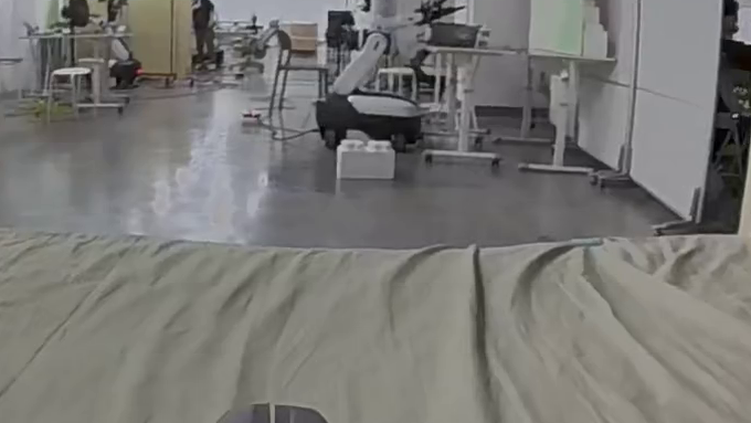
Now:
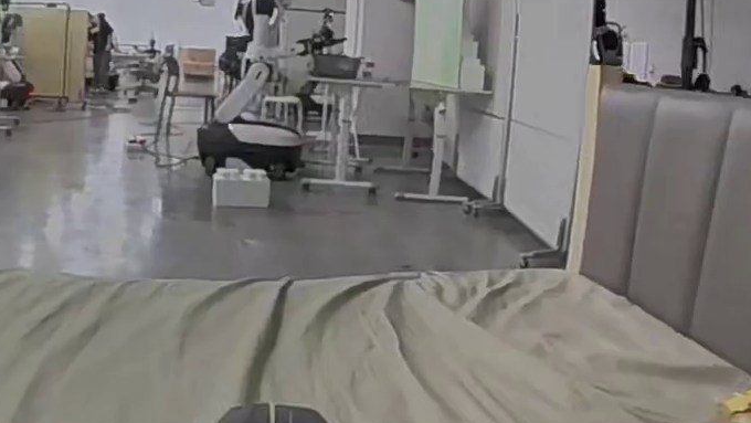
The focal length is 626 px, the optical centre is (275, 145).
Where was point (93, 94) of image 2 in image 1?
[200, 70]
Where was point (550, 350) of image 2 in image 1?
out of view
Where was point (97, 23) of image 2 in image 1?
[199, 0]
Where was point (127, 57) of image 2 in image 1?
[230, 34]
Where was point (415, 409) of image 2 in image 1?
[648, 376]
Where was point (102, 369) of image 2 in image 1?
[313, 345]
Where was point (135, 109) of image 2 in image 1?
[242, 85]
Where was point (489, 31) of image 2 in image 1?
out of view
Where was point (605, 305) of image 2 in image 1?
out of view
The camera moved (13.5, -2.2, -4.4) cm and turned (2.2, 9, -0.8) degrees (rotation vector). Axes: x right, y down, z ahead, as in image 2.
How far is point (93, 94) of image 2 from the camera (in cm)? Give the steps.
Match in image 1: (200, 70)
Lens distortion: small
With the camera's turn undone = (200, 70) rotated by (-2.2, -9, 0.8) degrees = (99, 91)
Disparity in x = 99 - 93 = 6 px, too small to triangulate
Estimated depth ≈ 726.8 cm
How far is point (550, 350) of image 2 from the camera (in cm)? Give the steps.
Match in image 1: out of view, so can't triangulate
Estimated depth ≈ 74.8 cm
